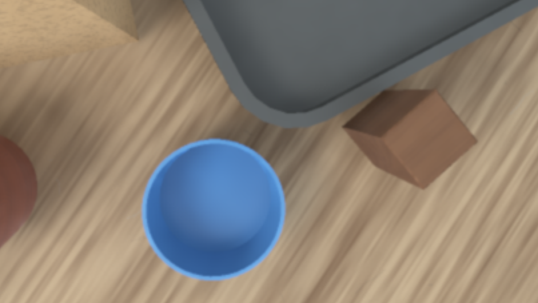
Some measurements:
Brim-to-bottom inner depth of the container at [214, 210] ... 3.0 cm
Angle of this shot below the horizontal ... 82 deg
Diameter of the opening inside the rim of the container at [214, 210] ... 6.0 cm
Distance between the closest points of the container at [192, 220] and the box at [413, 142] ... 4.2 cm
